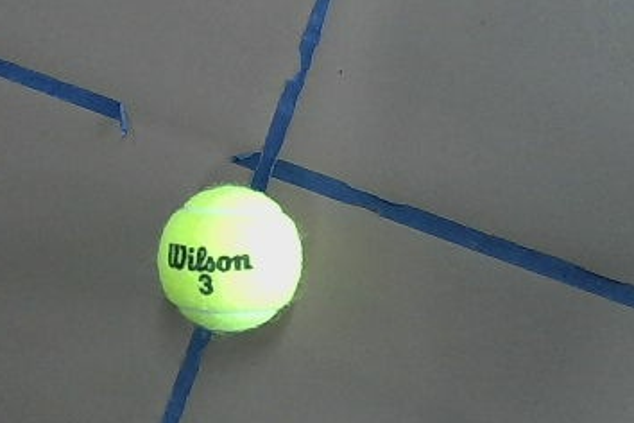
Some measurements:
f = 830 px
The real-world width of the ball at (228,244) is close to 0.066 meters.
